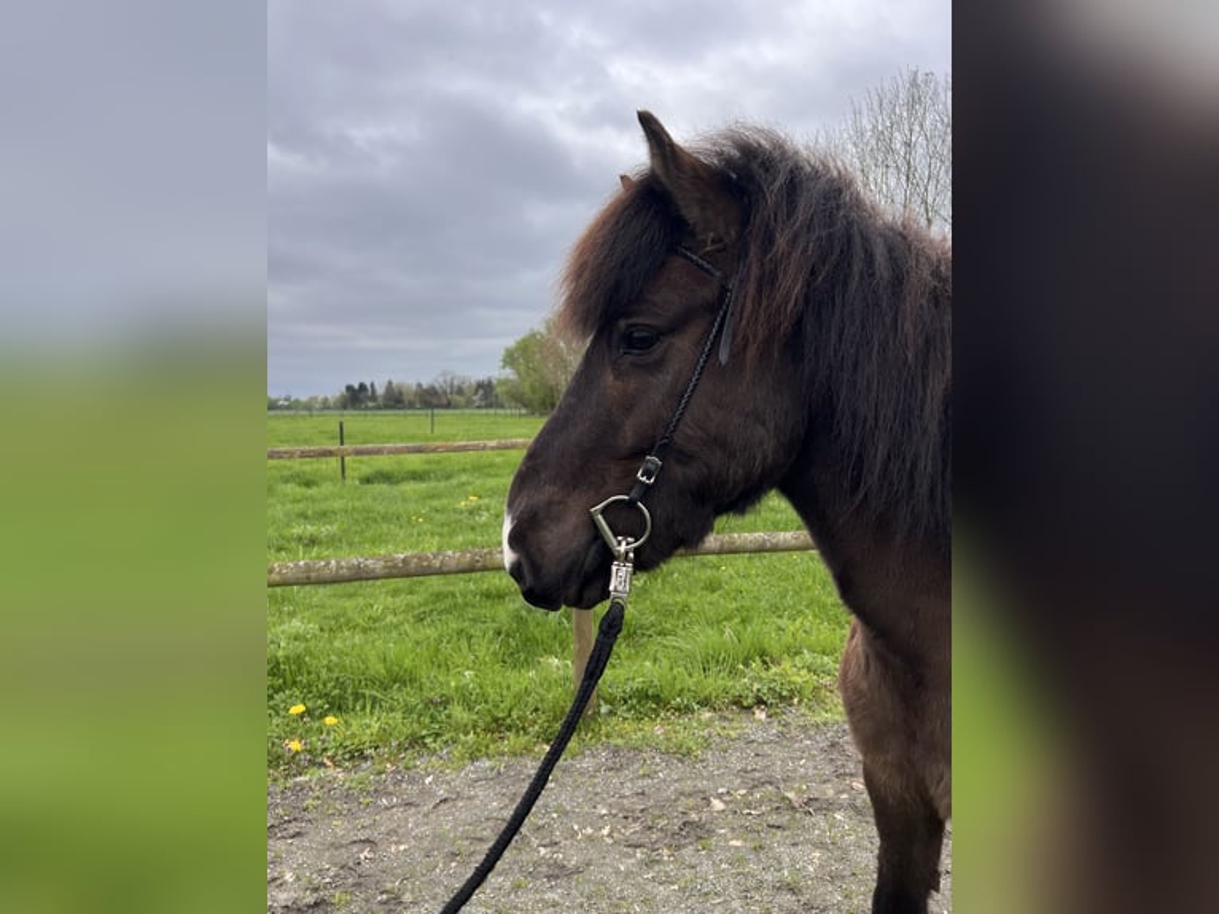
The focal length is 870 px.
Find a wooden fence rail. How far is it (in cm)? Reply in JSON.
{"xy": [492, 559], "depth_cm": 389.6}
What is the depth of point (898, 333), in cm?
175.3
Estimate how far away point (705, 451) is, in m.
1.865
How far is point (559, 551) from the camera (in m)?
1.880
